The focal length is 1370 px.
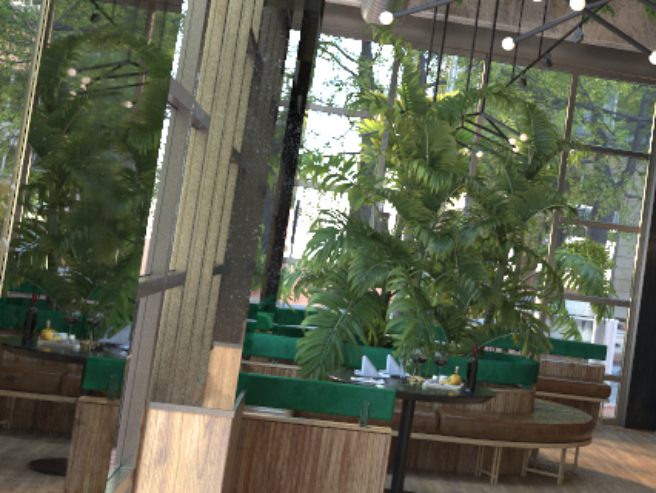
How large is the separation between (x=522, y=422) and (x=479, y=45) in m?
5.76

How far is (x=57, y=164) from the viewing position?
162cm

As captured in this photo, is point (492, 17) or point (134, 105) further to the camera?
point (492, 17)

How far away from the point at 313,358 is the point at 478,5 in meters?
4.96

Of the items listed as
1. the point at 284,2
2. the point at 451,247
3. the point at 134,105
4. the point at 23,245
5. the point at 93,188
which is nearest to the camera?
the point at 23,245

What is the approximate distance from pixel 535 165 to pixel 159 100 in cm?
879

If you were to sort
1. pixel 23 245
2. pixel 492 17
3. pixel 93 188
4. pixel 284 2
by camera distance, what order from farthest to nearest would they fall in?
pixel 492 17
pixel 284 2
pixel 93 188
pixel 23 245

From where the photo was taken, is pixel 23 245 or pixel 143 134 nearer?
pixel 23 245

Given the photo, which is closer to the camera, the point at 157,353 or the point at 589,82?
the point at 157,353

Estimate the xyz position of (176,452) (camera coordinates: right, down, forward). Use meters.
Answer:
(-0.65, 0.91, 6.41)

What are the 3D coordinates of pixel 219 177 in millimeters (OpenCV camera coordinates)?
(-481, -316, 6404)

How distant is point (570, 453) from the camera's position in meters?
12.0

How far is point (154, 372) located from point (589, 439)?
5030 millimetres

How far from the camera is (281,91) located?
21.0ft

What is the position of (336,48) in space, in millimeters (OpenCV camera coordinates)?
(88, -2101, 14639)

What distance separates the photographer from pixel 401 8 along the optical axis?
37.0 feet

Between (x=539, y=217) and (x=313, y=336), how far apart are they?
16.9 feet

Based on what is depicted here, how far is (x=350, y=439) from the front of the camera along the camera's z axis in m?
7.42

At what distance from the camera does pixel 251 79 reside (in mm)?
6402

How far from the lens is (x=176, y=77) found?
20.2 feet

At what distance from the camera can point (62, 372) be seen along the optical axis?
1.86 m

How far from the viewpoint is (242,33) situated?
6398mm

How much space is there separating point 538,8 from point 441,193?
3773 mm
